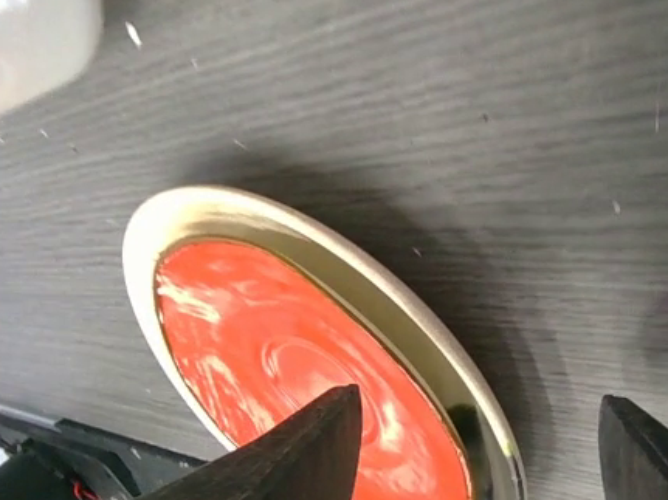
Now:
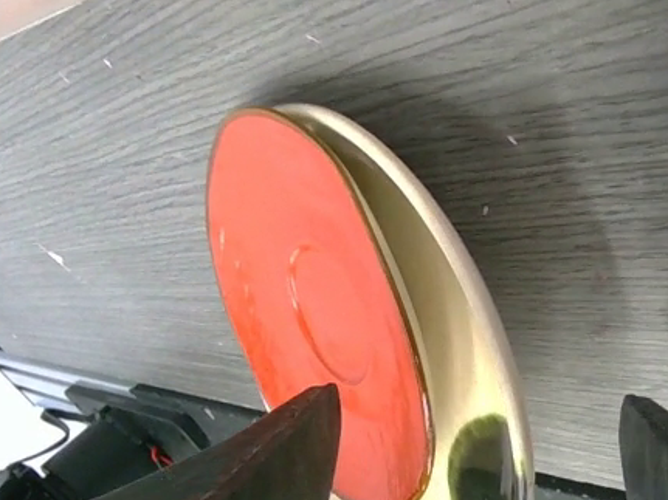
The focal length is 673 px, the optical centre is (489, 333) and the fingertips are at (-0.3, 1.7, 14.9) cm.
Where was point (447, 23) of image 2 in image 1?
[359, 150]
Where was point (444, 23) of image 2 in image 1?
[356, 150]
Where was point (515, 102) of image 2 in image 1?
[417, 222]
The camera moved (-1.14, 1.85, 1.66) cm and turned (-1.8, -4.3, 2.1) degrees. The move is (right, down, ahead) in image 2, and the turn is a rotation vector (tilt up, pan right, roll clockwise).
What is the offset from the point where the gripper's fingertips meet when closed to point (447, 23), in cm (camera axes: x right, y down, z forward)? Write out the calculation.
Match in image 1: (359, 150)
Lens distortion: small
Without the rotation = (359, 150) rotated by (1.8, 4.3, -2.1) degrees = (403, 133)
Parallax in y = 133 - 23 = 110 px
Pixels from centre = 133 - 333 = -200 px
Depth = (focal length * move down - pixels from centre * move ahead) / parallax = (673 * 1.85 - (-200) * 1.66) / 110 = (1245.05 - (-332)) / 110 = 1577.05 / 110 = 14.3 cm
Right of the camera = (x - centre x) * depth / focal length = (447 - 489) * 14.3 / 673 = -0.9 cm
Down from the camera = (y - centre y) * depth / focal length = (23 - 333) * 14.3 / 673 = -6.6 cm
From the fingertips = (right, down, depth) - fingertips = (-0.9, -6.6, 14.3) - (-0.3, 1.7, 14.9) = (-0.6, -8.3, -0.6) cm
Would closing now pinch that exact spot? no
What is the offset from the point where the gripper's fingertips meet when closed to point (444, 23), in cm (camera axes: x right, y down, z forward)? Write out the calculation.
Match in image 1: (356, 150)
Lens distortion: small
Without the rotation = (356, 150) rotated by (1.8, 4.3, -2.1) degrees = (400, 134)
Parallax in y = 134 - 23 = 111 px
Pixels from centre = 134 - 333 = -199 px
Depth = (focal length * move down - pixels from centre * move ahead) / parallax = (673 * 1.85 - (-199) * 1.66) / 111 = (1245.05 - (-330.34)) / 111 = 1575.39 / 111 = 14.2 cm
Right of the camera = (x - centre x) * depth / focal length = (444 - 489) * 14.2 / 673 = -0.9 cm
Down from the camera = (y - centre y) * depth / focal length = (23 - 333) * 14.2 / 673 = -6.5 cm
From the fingertips = (right, down, depth) - fingertips = (-0.9, -6.5, 14.2) - (-0.3, 1.7, 14.9) = (-0.6, -8.2, -0.7) cm
Would closing now pinch that exact spot? no
